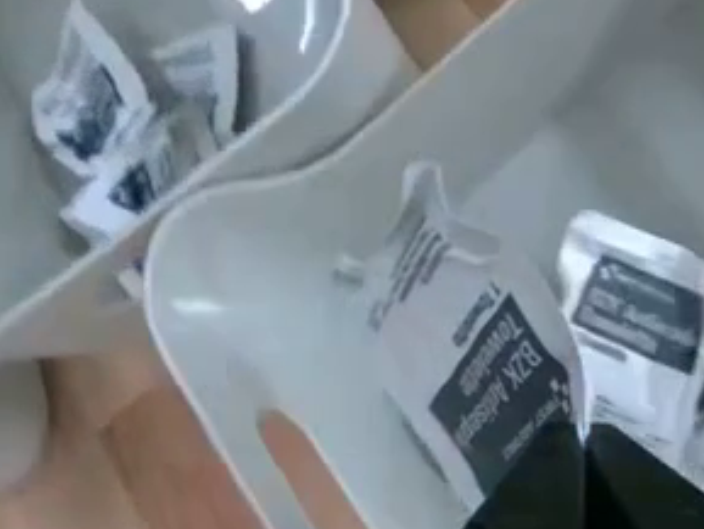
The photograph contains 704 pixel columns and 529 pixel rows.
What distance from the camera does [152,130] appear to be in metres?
0.260

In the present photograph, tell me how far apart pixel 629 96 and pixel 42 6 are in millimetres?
216

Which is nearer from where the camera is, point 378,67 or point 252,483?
point 252,483

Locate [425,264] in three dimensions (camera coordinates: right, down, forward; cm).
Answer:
(1.3, 0.0, 13.6)

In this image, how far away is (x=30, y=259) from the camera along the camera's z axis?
0.265 metres

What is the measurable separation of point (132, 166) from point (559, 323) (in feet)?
0.585

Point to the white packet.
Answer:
[520, 420]

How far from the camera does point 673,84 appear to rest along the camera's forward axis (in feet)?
0.677

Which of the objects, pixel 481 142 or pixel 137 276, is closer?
pixel 137 276

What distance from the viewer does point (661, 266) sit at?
18.4 cm

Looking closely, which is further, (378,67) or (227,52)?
(227,52)

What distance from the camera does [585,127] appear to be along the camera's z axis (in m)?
0.215

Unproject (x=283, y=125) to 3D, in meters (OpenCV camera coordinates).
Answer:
(-0.013, -0.028, 0.166)

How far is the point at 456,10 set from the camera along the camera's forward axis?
245 mm

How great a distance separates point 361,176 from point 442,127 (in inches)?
0.90

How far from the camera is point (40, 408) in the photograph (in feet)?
0.915

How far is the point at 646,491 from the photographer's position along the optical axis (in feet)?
0.249
